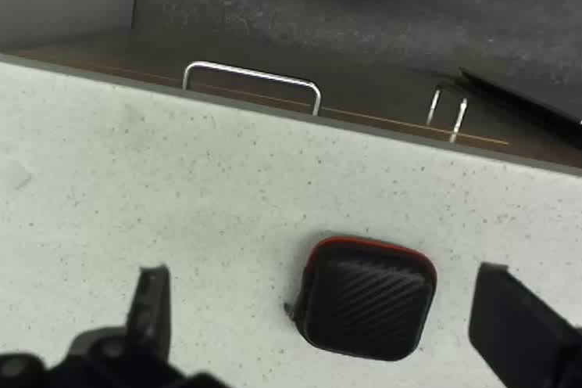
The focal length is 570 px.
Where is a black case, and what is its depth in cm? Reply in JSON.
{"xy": [366, 303], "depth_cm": 33.6}
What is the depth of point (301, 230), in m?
0.352
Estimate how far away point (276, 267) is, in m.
0.364
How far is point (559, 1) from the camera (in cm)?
94.0
